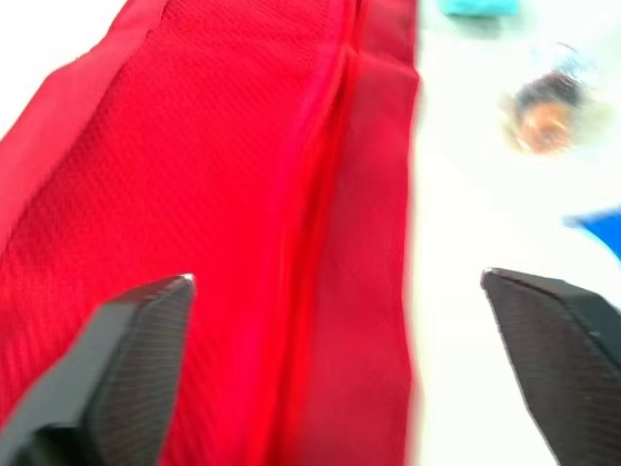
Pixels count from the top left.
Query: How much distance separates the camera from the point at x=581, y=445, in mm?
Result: 70 mm
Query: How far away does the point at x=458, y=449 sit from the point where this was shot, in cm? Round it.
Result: 13 cm
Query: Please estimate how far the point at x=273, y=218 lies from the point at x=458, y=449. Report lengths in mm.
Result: 98 mm
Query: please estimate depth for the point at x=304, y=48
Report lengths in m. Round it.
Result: 0.23 m
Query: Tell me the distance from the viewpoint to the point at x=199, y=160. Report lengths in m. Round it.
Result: 0.18 m
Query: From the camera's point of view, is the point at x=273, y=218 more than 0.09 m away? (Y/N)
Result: Y
